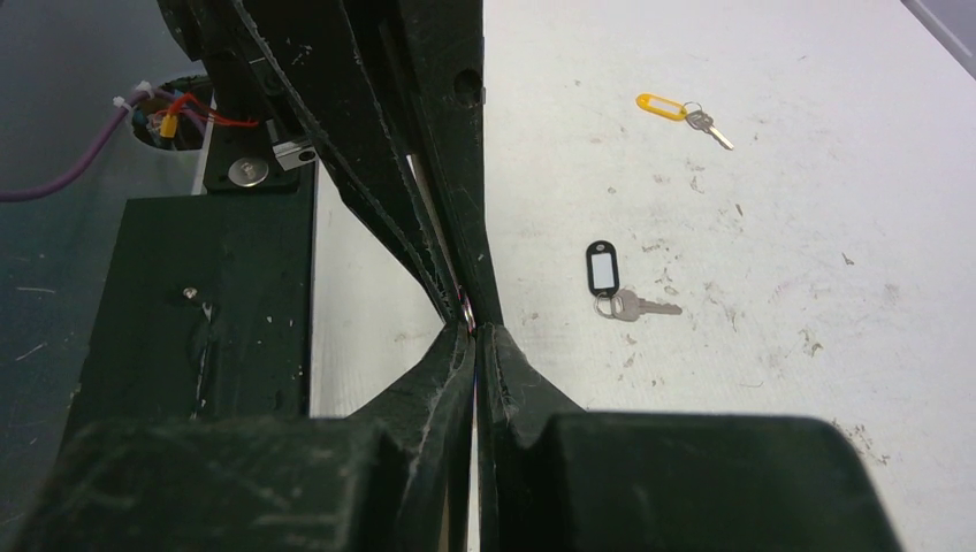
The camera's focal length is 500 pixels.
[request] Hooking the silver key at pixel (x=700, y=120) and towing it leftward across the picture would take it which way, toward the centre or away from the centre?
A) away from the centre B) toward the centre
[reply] B
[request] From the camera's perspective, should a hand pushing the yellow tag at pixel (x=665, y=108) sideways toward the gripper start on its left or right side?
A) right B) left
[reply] A
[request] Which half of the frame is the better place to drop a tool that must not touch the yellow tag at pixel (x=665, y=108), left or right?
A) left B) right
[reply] A
